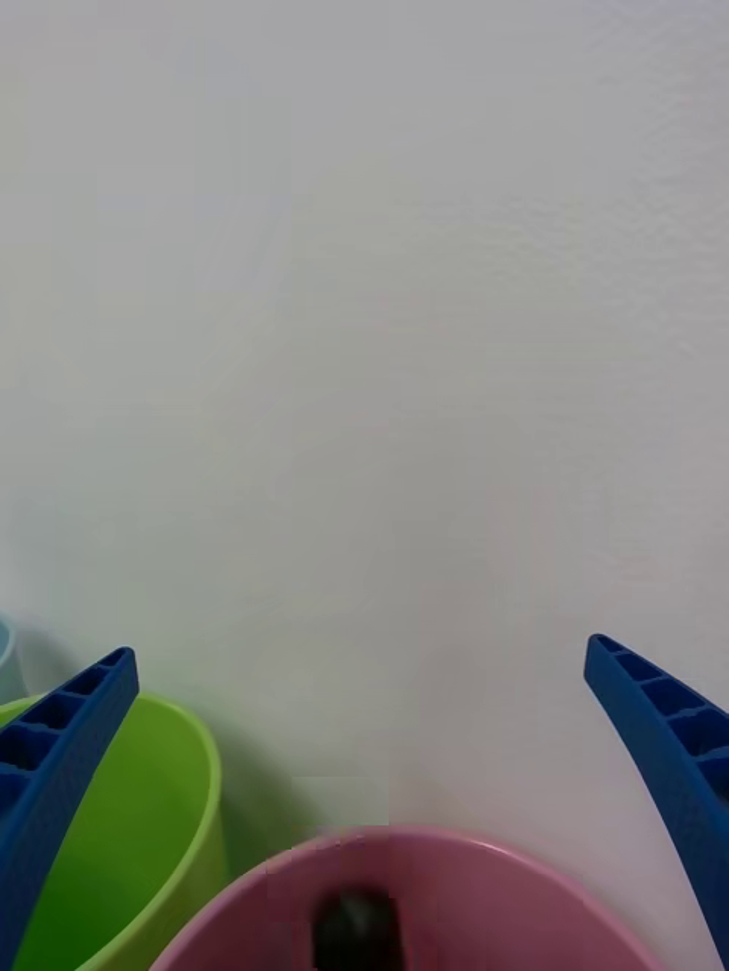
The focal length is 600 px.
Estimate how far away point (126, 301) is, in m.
0.271
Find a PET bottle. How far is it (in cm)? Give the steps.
Location: (359, 929)
Endpoints: (312, 928), (398, 928)
Size in pixels = 398 - 312 = 86 px
True size ≈ 3.2 cm
Depth = focal length * true size / size in pixels = 600 * 3.2 / 86 = 22.3 cm
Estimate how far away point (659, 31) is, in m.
0.146
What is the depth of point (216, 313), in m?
0.244
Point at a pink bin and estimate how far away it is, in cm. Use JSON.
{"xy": [456, 895], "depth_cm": 21.7}
